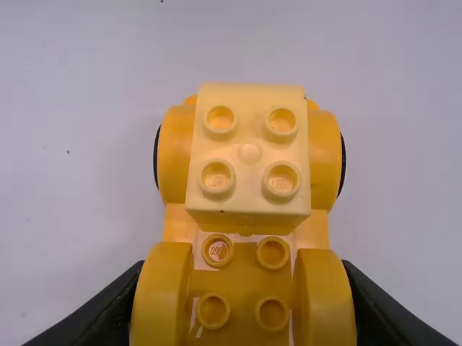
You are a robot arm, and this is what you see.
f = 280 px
Which direction, up or down in its own view, must the hand go to point right at the pale yellow block at pixel (x=249, y=151)?
Answer: In the picture, up.
Please report the left/right offset of the pale yellow block at pixel (x=249, y=151) from the gripper.
Answer: For the pale yellow block at pixel (x=249, y=151): 0.003 m to the right.
